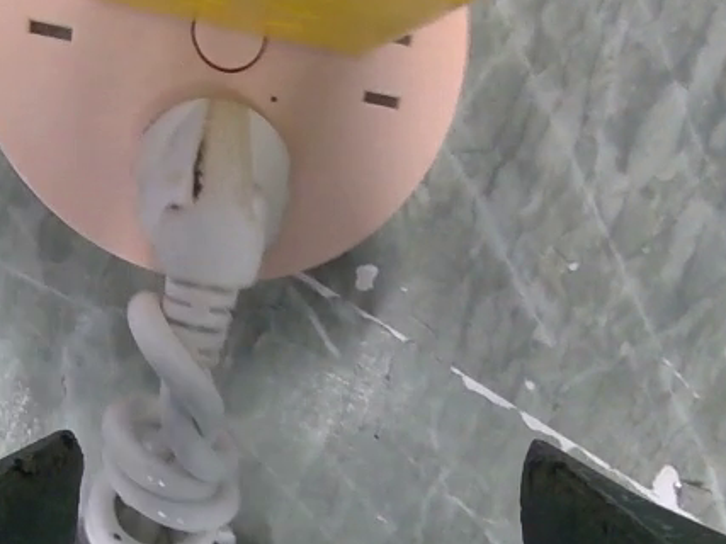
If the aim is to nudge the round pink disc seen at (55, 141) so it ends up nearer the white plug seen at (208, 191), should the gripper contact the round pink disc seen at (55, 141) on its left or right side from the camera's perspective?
left
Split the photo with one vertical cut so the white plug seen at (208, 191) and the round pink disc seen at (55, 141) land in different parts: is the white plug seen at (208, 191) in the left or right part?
right
